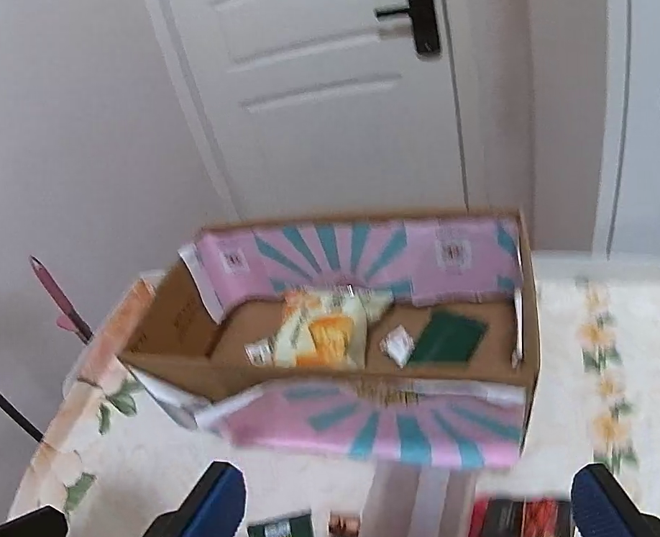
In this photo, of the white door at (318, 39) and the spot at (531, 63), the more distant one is the white door at (318, 39).
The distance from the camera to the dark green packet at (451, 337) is 0.365m.
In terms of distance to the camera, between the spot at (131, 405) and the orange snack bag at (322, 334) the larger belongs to the spot at (131, 405).
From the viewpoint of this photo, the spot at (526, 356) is 0.227m away.
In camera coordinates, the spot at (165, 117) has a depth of 1.227m.
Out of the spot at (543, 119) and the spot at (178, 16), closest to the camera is the spot at (543, 119).
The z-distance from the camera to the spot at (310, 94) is 1.189m.
